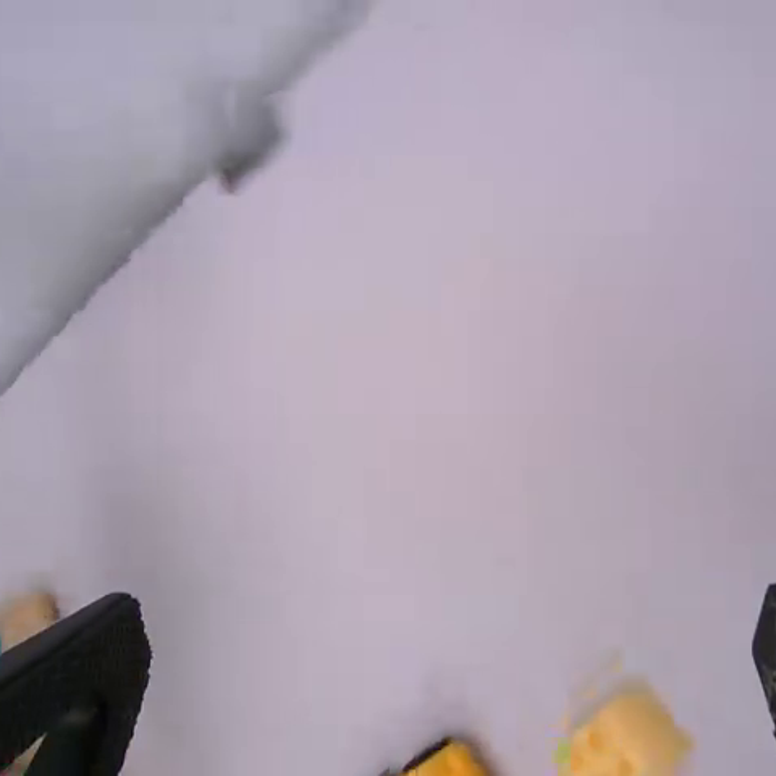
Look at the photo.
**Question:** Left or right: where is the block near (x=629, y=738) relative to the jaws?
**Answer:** Right.

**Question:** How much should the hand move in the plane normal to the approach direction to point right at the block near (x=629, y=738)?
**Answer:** 8.0 cm right; 18.1 cm down.

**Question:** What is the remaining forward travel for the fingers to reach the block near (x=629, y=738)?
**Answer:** 11.1 cm.

